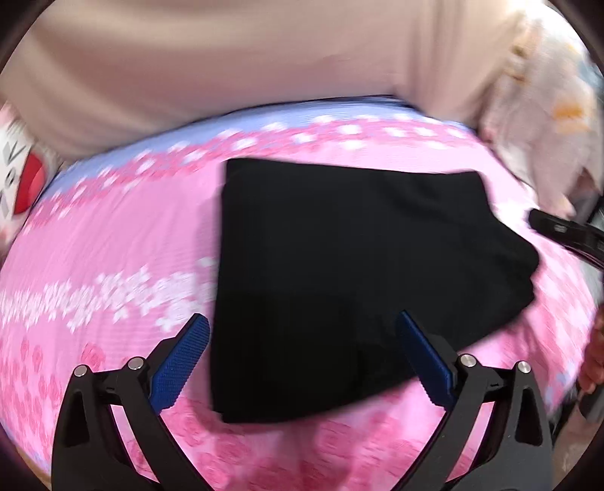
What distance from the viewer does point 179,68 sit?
27.2 cm

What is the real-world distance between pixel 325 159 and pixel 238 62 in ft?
0.785

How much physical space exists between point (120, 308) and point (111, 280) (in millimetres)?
44

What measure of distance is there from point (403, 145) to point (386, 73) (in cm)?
19.2

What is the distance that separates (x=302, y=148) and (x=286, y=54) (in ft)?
0.604

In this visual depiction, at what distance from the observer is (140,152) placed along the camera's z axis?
38.2 cm

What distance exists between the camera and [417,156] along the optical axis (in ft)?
1.137

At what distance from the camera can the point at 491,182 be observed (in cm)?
31.8

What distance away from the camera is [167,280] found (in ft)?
0.645

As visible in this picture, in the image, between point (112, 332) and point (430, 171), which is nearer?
point (112, 332)

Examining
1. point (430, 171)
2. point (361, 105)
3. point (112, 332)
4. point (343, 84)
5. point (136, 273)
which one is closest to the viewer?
point (112, 332)

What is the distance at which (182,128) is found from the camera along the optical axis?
430 mm

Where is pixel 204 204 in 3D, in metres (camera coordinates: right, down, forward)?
(-0.117, -0.051, 0.265)

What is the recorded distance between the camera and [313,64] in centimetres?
33.3

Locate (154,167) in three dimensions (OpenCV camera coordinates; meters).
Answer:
(-0.258, -0.139, 0.335)

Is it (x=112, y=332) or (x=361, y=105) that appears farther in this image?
(x=361, y=105)

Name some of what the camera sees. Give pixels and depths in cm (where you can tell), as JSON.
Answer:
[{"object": "pink floral bedsheet", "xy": [113, 234], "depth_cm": 23.5}, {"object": "black pants", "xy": [351, 272]}, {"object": "beige shirt", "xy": [245, 64], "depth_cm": 30.3}]

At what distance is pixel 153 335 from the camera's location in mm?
159
